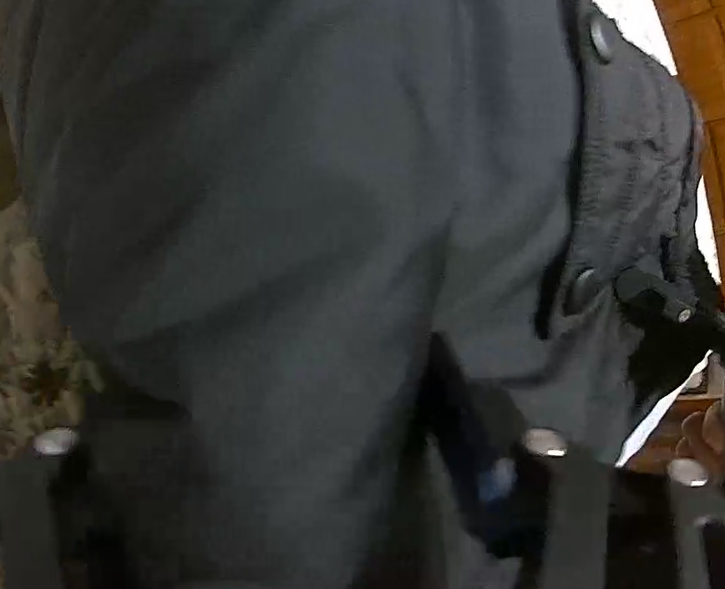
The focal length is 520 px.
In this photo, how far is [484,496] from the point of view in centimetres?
8.2

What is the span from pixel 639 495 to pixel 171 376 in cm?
8.3

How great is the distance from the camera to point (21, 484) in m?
0.065

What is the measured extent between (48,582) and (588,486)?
0.082 metres

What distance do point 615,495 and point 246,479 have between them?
63 millimetres

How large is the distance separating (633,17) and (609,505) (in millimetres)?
673

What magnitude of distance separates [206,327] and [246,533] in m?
0.037

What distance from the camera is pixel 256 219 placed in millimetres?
80

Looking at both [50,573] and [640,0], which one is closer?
[50,573]

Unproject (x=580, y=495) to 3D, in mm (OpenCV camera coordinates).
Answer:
(36, 34, 76)

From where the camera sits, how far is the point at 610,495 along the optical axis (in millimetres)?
76

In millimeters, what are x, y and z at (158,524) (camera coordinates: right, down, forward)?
(-34, 41, 79)

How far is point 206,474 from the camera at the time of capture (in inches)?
3.15

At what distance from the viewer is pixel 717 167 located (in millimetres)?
1418

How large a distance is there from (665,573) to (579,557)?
14 millimetres

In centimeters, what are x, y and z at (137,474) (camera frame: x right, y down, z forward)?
(-3.8, 3.3, 8.0)

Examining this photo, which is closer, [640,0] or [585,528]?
[585,528]

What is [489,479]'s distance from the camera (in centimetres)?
8.2

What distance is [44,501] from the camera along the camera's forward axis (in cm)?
6.3

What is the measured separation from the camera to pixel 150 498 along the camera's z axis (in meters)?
0.079
